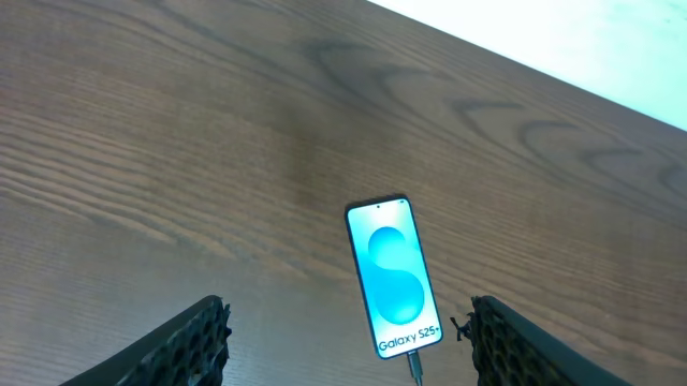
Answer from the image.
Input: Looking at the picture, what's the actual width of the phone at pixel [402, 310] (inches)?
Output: 2.9in
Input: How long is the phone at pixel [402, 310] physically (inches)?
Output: 6.3in
